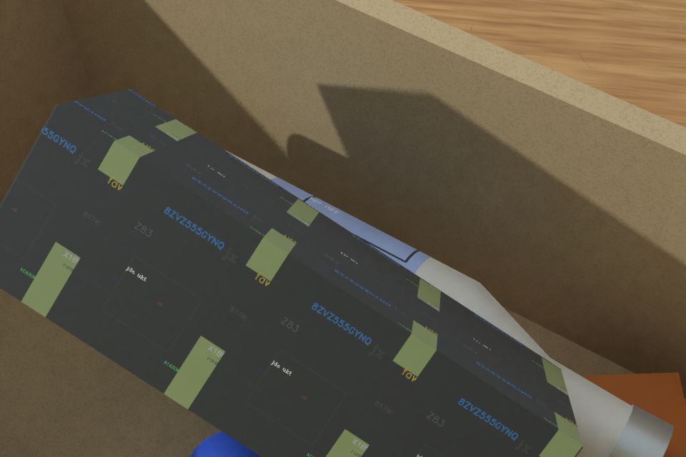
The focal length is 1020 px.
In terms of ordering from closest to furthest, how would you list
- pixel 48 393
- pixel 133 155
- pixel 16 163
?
pixel 133 155 → pixel 48 393 → pixel 16 163

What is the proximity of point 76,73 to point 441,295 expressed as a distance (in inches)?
10.21

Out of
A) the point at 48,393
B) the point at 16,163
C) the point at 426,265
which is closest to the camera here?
the point at 426,265

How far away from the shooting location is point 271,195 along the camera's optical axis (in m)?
0.368

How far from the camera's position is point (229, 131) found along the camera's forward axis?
512mm

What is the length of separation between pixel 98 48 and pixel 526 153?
23.7cm

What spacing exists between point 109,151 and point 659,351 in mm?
271

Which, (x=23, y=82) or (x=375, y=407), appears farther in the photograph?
(x=23, y=82)

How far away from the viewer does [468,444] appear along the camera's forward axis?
324 millimetres

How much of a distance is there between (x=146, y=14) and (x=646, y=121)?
231 mm

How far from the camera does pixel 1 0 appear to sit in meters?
0.458

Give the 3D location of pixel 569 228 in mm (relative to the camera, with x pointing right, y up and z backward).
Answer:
(94, 0, -421)

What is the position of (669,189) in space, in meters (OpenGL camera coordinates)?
(0.118, 0.014, -0.368)

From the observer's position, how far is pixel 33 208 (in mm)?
325

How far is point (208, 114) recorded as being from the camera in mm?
509

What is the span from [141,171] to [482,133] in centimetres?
14.5

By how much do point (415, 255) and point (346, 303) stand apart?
0.339 ft

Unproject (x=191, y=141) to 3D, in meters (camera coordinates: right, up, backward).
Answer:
(-0.055, 0.032, -0.370)

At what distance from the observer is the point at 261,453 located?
1.092ft

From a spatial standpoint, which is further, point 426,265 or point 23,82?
point 23,82

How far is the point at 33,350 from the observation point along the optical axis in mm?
492

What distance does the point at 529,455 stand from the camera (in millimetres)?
323
